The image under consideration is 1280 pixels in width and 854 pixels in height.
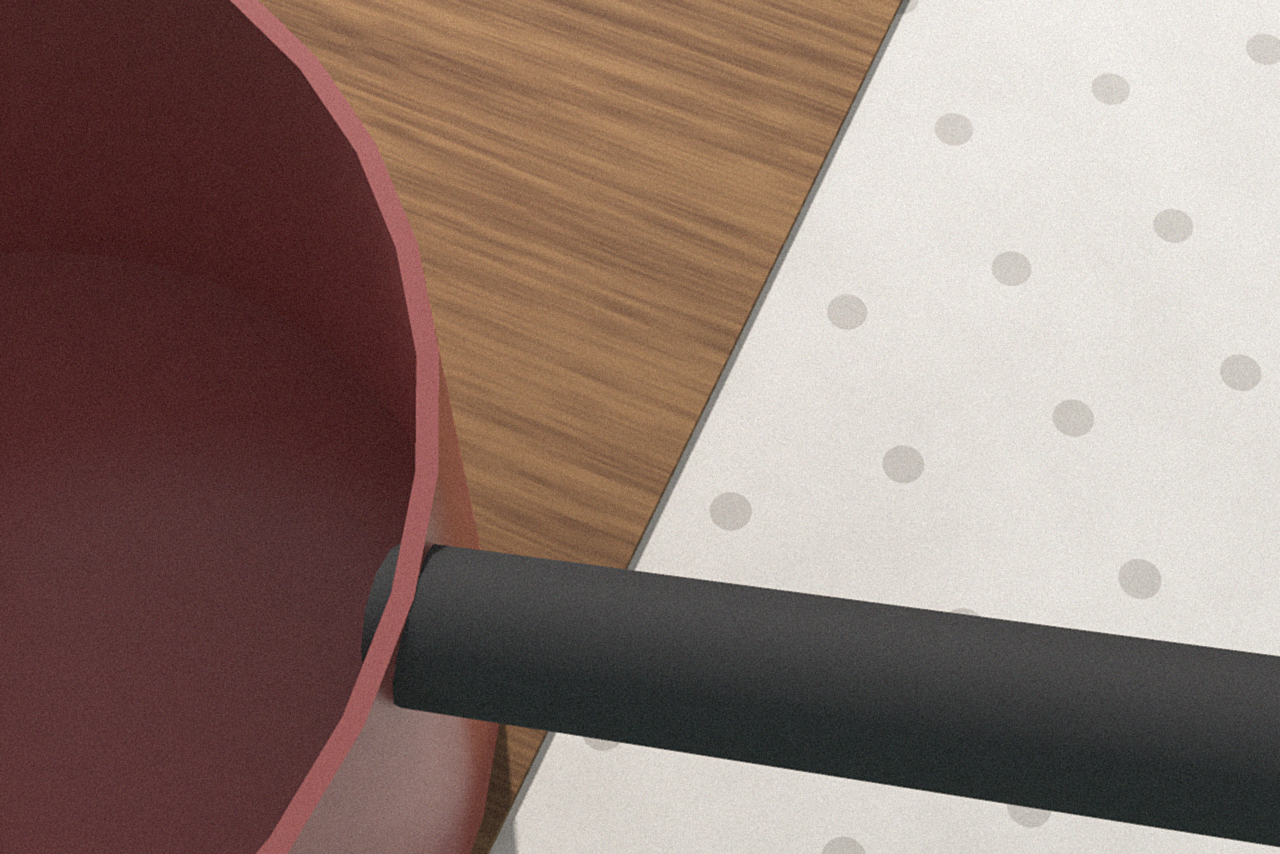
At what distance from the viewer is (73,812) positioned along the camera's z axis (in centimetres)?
35.7

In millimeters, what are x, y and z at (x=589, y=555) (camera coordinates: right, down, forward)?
(-10, 24, 379)

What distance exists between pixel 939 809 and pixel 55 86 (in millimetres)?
202

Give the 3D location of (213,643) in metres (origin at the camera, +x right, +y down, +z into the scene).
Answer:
(-0.078, 0.040, 0.370)

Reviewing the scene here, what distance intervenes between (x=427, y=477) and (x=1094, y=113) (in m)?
0.213

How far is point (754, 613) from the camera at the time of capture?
0.803 feet

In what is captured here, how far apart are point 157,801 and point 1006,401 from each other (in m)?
0.176

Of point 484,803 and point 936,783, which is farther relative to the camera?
point 484,803

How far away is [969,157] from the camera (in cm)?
41.7

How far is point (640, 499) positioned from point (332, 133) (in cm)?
11.7

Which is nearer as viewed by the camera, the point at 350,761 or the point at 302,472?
the point at 350,761

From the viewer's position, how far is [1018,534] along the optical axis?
38.1 centimetres

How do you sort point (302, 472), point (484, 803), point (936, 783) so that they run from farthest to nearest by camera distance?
point (302, 472) > point (484, 803) > point (936, 783)

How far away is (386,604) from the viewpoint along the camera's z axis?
255mm

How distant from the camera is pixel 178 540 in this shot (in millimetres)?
379

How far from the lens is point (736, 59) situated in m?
0.426

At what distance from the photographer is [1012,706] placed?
23.2 centimetres

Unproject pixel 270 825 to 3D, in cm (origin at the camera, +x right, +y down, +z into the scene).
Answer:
(-6.5, 7.0, 35.5)

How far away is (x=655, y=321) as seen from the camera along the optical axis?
1.312ft

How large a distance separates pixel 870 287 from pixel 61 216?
0.526ft

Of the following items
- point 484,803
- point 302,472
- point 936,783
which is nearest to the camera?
point 936,783

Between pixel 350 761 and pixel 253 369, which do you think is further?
pixel 253 369

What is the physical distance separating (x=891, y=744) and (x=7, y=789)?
19.0 centimetres
